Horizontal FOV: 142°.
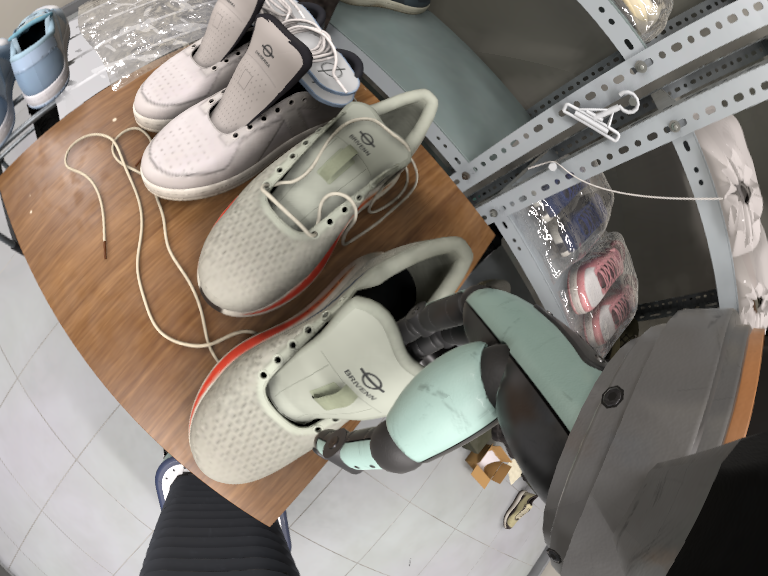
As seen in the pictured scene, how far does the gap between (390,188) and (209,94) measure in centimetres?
25.9

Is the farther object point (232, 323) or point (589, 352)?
point (232, 323)

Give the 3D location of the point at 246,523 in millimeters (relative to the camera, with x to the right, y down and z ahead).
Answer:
(-286, 489, 466)

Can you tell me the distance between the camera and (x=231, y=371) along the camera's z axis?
0.218 m

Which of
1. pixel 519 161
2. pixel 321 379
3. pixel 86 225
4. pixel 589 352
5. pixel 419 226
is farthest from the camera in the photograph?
pixel 519 161

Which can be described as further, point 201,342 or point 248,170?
point 248,170

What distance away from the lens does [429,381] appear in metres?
0.079

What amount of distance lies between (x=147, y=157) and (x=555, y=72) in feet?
2.895

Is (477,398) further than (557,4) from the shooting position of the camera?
No

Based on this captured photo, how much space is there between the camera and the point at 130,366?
0.221 metres

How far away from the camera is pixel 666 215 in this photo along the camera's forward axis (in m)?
0.608

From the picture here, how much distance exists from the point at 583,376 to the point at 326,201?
0.243 metres

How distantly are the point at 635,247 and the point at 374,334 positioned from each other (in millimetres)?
1009

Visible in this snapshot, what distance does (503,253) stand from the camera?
1.039 meters

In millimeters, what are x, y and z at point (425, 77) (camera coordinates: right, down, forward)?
(81, -413, 506)

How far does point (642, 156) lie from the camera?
1.859ft

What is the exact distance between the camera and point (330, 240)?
0.268 meters

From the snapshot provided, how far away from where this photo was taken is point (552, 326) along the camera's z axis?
0.073 m

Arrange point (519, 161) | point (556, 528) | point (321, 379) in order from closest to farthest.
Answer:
point (556, 528) < point (321, 379) < point (519, 161)

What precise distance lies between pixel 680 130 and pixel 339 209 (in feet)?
1.435

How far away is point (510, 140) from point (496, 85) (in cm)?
36.8

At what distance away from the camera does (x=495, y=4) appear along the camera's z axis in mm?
529

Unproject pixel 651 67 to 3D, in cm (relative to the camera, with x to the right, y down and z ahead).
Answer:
(32.5, -26.8, 20.3)
